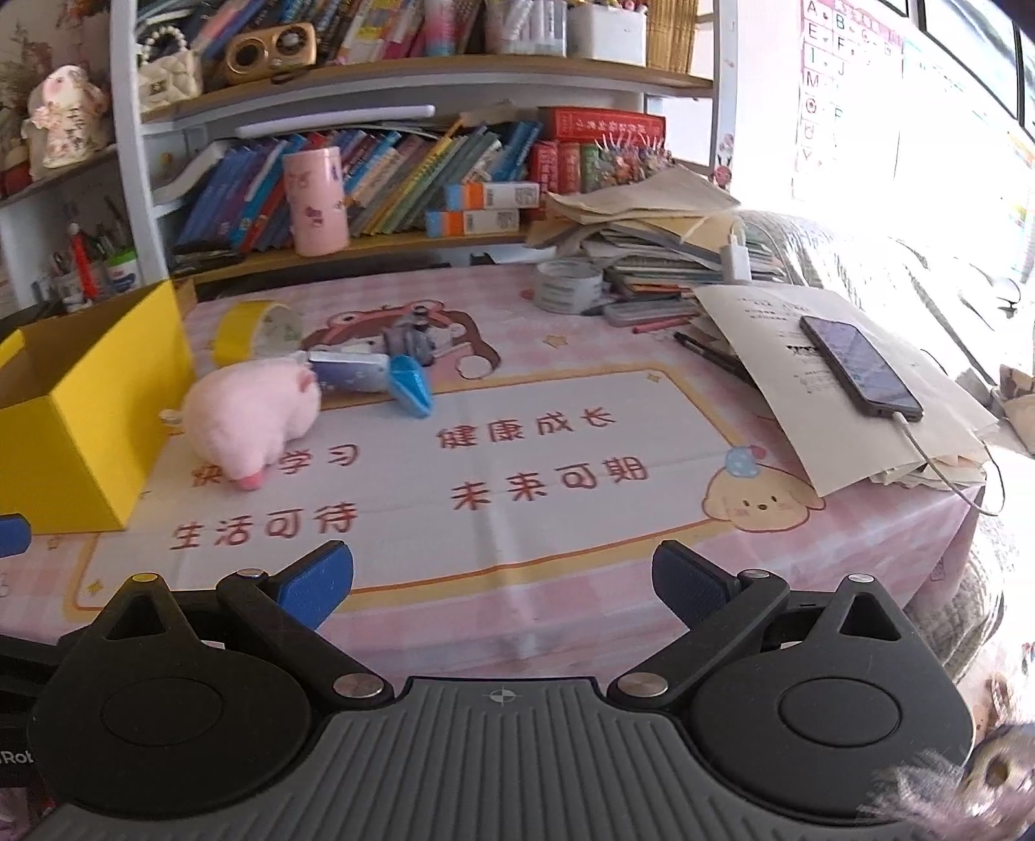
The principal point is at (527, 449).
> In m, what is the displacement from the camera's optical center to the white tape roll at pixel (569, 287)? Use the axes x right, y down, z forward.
0.077, -0.158, 0.519
